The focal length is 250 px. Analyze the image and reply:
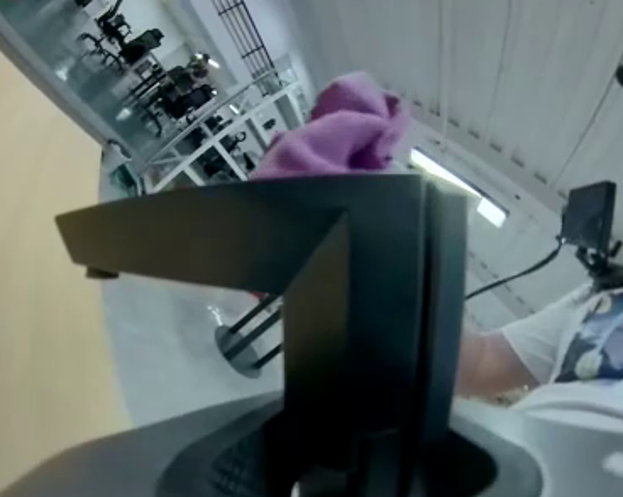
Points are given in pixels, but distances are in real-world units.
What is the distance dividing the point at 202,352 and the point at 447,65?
2.857 meters

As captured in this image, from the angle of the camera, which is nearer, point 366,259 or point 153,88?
point 366,259

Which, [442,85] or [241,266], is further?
[442,85]

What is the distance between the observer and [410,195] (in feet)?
0.204

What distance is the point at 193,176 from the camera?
2305 millimetres

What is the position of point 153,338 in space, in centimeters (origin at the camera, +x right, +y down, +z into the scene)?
(-92.4, 50.2, 132.2)

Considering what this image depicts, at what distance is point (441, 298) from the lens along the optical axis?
0.198 feet

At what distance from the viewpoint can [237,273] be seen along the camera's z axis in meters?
0.079

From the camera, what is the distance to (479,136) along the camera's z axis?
1.858 metres

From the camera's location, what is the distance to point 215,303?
2385mm

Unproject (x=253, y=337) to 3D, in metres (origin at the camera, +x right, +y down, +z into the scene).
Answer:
(-0.444, 0.655, 1.829)

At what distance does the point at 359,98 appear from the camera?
12.5cm

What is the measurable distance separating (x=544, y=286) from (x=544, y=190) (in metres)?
1.338

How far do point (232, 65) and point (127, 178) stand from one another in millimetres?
5664

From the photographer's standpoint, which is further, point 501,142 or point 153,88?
point 153,88

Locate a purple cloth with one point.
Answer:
[341,131]

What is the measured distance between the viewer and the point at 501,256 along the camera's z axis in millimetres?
2570
